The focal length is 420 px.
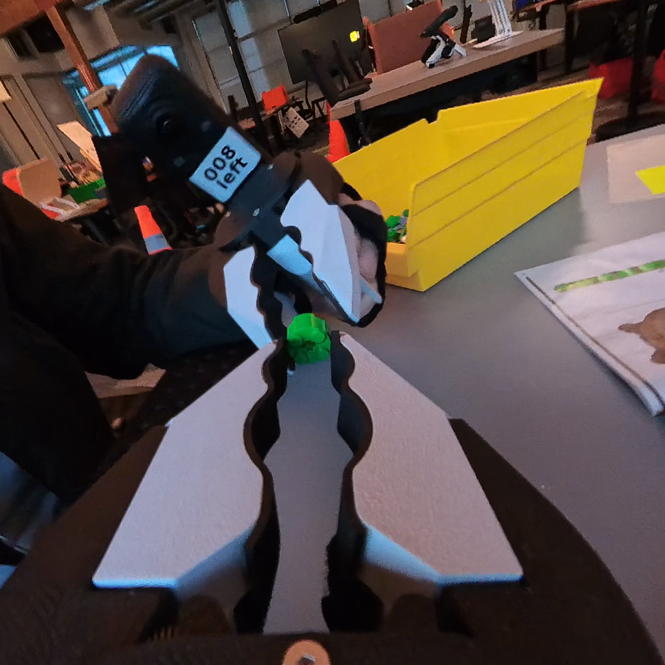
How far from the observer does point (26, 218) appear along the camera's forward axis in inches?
14.43

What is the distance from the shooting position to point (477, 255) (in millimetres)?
445

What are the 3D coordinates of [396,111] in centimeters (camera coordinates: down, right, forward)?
(-77.6, 22.2, 161.7)

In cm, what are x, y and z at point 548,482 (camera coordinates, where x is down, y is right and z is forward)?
(7.6, 10.6, 20.4)

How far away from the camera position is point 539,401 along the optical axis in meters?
0.253

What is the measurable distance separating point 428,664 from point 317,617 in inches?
6.22

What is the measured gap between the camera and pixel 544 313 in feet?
1.077

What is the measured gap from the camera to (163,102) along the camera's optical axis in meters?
0.226

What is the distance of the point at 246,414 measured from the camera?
0.095m

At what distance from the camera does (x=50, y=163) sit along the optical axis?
2.739m

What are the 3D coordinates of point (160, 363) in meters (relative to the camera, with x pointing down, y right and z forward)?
(0.037, -0.192, 0.449)

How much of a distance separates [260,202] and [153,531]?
0.706 ft

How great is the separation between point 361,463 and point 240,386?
0.131 feet

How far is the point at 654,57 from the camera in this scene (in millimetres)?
3437

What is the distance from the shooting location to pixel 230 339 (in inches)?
15.62

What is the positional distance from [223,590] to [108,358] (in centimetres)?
43.8
